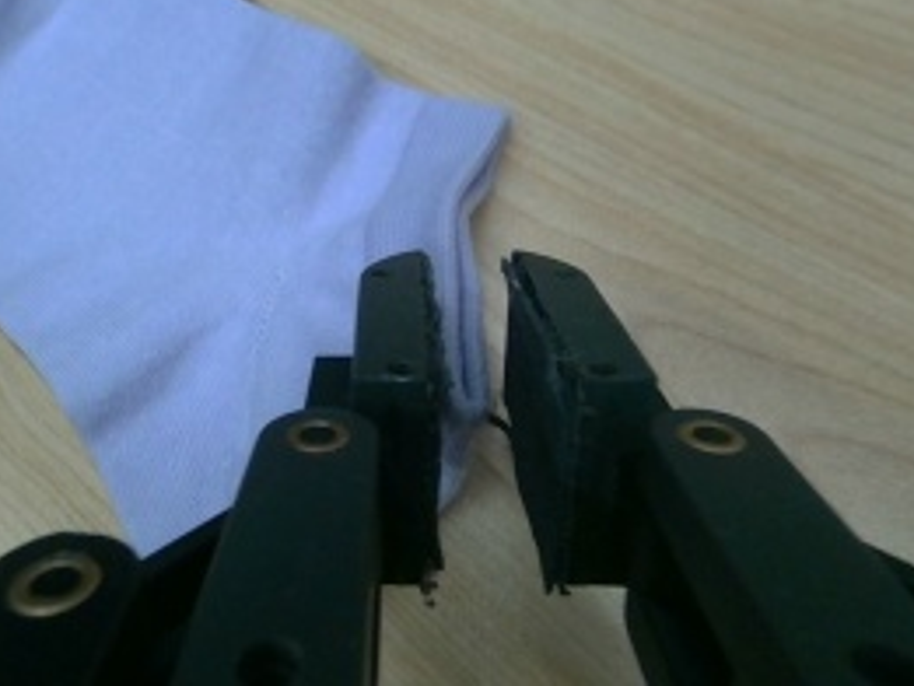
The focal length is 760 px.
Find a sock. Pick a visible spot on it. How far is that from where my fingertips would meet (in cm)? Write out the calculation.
Where the fingertips would meet: pixel (461, 309), depth ≈ 11.2 cm
Sock: pixel (148, 159), depth ≈ 14.8 cm
Forward = object depth − fingertip depth = 14.8 − 11.2 = 3.6 cm
Right of the fingertips ≈ -5.8 cm
Down from the fingertips ≈ -2.7 cm
Straight-line distance = √(forward² + right² + down²) = √(3.6² + (-5.8)² + (-2.7)²) = 7.3 cm
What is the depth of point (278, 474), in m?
0.06
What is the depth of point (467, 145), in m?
0.14
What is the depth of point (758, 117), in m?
0.14
